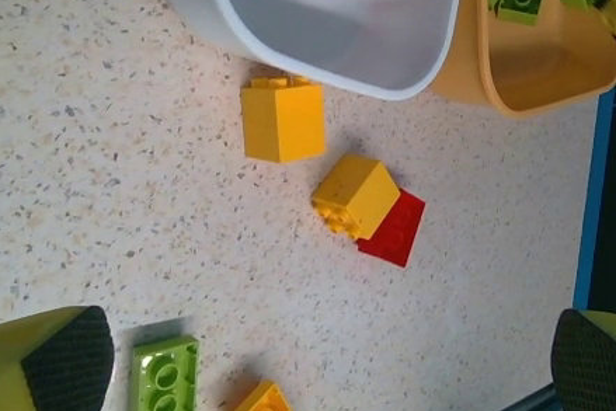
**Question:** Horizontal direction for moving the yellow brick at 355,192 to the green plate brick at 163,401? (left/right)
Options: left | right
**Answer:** left

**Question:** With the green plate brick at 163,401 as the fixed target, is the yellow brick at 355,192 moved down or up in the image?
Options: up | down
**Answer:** down

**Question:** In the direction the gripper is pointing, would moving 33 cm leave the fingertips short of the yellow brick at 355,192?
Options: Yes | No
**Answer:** No

